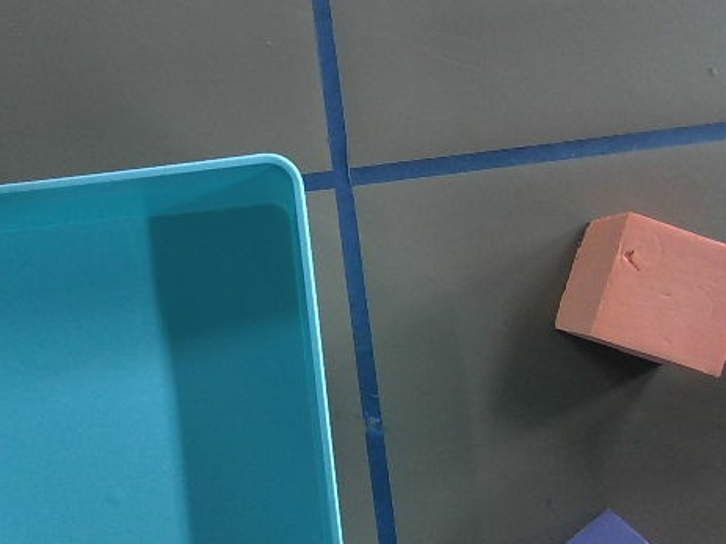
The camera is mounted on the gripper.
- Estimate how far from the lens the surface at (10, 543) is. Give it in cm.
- 39.1 cm
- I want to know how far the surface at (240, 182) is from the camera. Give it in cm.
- 33.4 cm
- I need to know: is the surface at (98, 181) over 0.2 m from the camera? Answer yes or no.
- yes
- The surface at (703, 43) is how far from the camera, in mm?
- 410 mm
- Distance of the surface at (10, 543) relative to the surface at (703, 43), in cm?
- 46.9 cm
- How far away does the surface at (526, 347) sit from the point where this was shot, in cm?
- 40.6 cm
